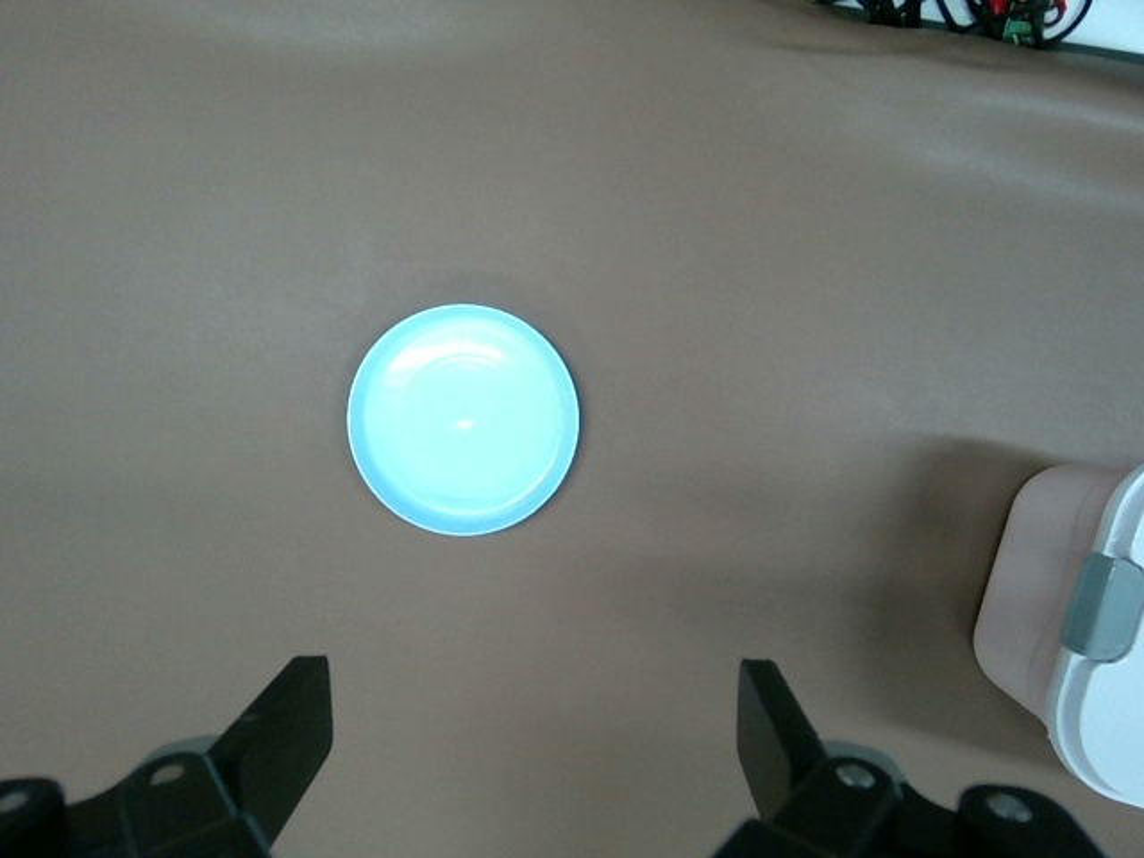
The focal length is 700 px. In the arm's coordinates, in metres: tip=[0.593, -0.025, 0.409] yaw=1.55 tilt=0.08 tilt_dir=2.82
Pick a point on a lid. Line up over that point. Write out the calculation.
Lid: at (1098, 683)
Where the gripper would land: (555, 503)
Error right in the picture: about 0.343 m
Error up in the picture: about -0.106 m
Picture right, in the arm's axes = (cos(yaw), sin(yaw)) = (cos(1.55), sin(1.55)) = (0.021, 1.000)
Picture up, in the arm's axes = (-sin(yaw), cos(yaw)) = (-1.000, 0.021)
Move = error right * picture right + error up * picture up = 0.343 * (0.021, 1.000) + (-0.106) * (-1.000, 0.021) = (0.113, 0.341) m
Target = tip + move = (0.593, -0.025) + (0.113, 0.341) = (0.706, 0.316) m
Length of the move = sqrt(0.113^2 + 0.341^2) = 0.359 m
Already lined up (within 0.02 m)? 0.359 >= 0.02, so no
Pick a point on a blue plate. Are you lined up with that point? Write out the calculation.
Blue plate: at (462, 419)
Where the gripper would land: (555, 503)
Error right in the picture: about -0.075 m
Error up in the picture: about 0.072 m
Picture right, in the arm's axes = (cos(yaw), sin(yaw)) = (cos(1.55), sin(1.55)) = (0.021, 1.000)
Picture up, in the arm's axes = (-sin(yaw), cos(yaw)) = (-1.000, 0.021)
Move = error right * picture right + error up * picture up = -0.075 * (0.021, 1.000) + 0.072 * (-1.000, 0.021) = (-0.074, -0.073) m
Target = tip + move = (0.593, -0.025) + (-0.074, -0.073) = (0.519, -0.098) m
Length of the move = sqrt((-0.074)^2 + (-0.073)^2) = 0.104 m
Lined up (within 0.02 m)? 0.104 >= 0.02, so no
